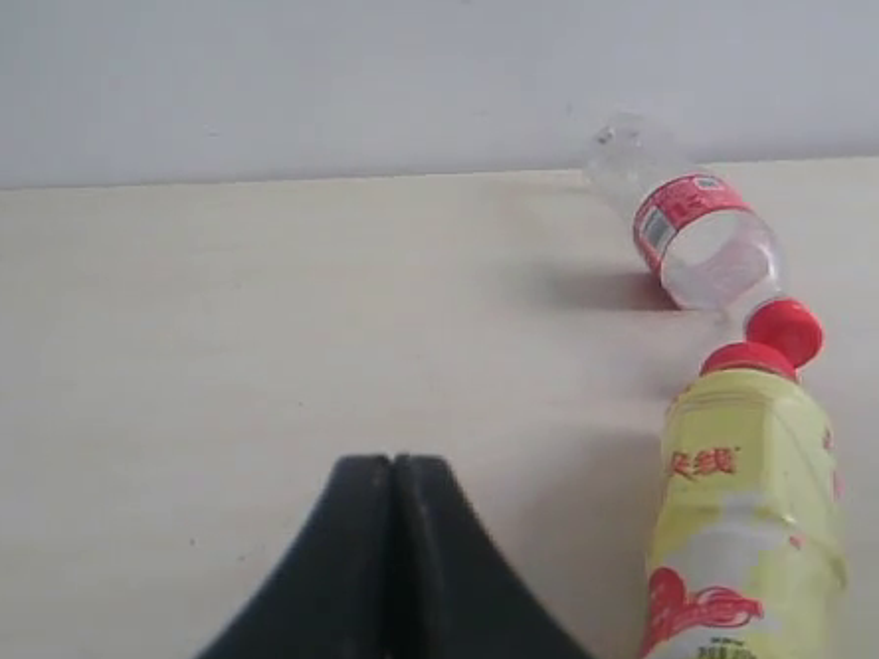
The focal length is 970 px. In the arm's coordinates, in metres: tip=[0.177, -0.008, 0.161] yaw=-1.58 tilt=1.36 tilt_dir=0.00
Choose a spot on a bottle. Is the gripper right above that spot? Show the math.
Bottle: pixel (747, 568)
Spot straight below the gripper: below the image
Offset right in the image ≈ 0.103 m
Offset up in the image ≈ 0.119 m
Image right, in the arm's axes = (cos(yaw), sin(yaw)) = (cos(-1.58), sin(-1.58)) = (-0.009, -1.000)
Image up, in the arm's axes = (-sin(yaw), cos(yaw)) = (1.000, -0.009)
Move = offset right * image right + offset up * image up = 0.103 * (-0.009, -1.000) + 0.119 * (1.000, -0.009) = (0.118, -0.104) m
Target = tip + move = (0.177, -0.008) + (0.118, -0.104) = (0.295, -0.112) m
Distance to move = sqrt(0.118^2 + (-0.104)^2) = 0.157 m
Lined up (within 0.02 m)? 0.157 >= 0.02, so no
